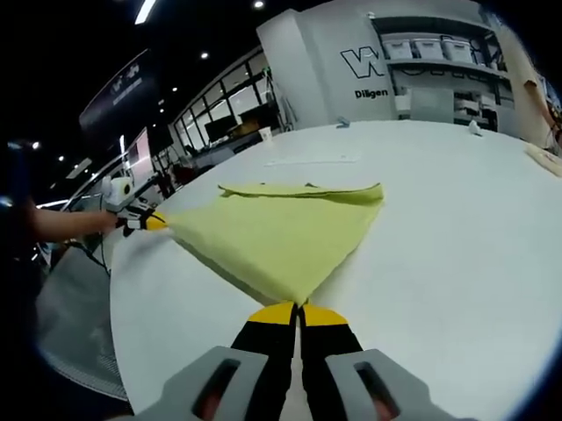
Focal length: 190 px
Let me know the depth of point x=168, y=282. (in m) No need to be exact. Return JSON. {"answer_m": 0.22}
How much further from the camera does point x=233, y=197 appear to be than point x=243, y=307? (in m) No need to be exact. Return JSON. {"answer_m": 0.22}
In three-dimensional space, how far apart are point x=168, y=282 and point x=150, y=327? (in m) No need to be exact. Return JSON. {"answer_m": 0.08}
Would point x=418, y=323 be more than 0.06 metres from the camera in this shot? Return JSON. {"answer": true}
